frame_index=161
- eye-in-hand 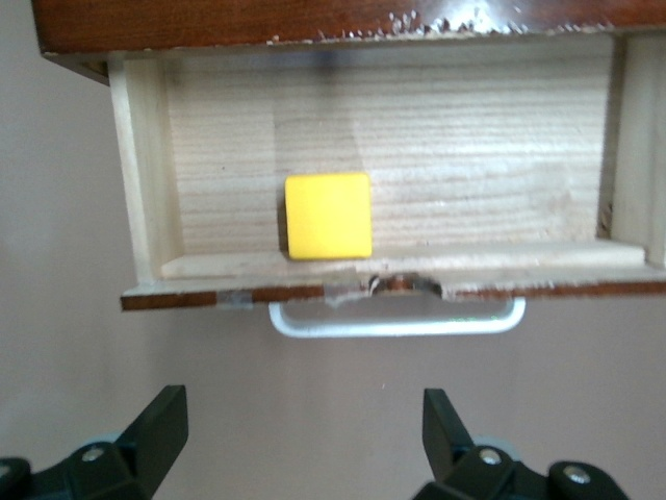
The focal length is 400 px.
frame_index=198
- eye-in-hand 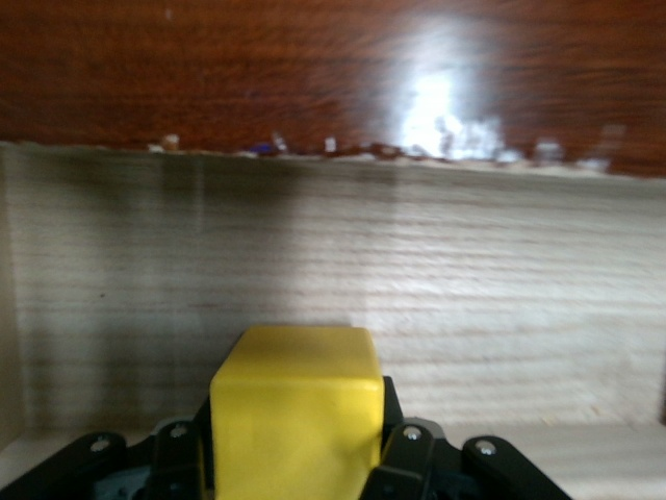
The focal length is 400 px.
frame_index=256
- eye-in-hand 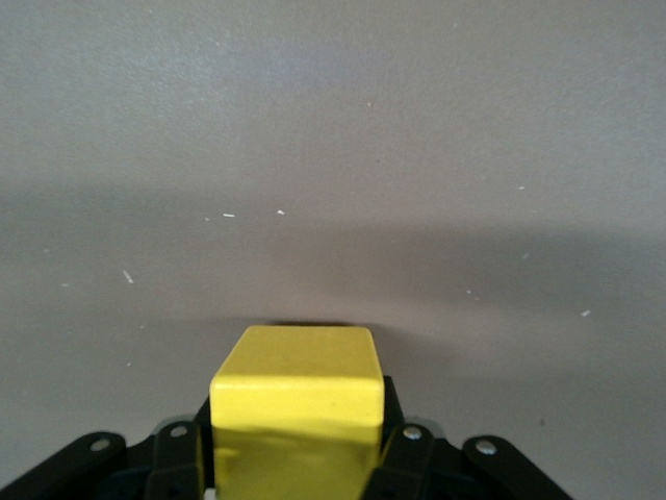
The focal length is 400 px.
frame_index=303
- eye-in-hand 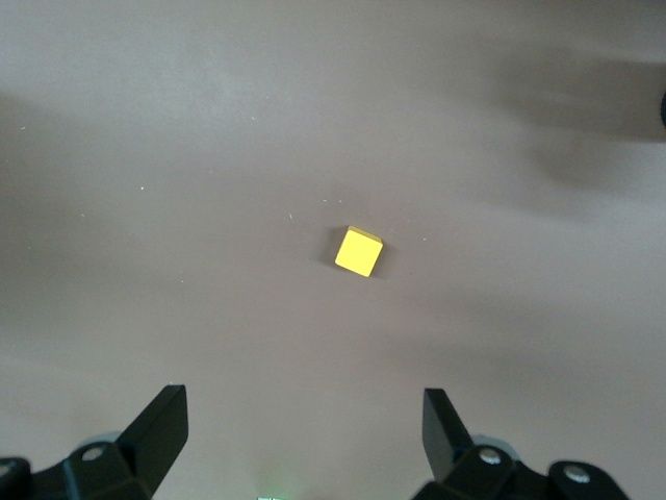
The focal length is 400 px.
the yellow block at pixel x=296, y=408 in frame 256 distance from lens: 12 cm
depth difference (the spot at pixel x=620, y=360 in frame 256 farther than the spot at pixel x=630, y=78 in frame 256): 2 cm
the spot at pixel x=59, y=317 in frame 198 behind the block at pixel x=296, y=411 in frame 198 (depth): 5 cm
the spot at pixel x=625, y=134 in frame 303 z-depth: 53 cm
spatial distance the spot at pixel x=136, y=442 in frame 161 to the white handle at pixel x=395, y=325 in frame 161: 18 cm
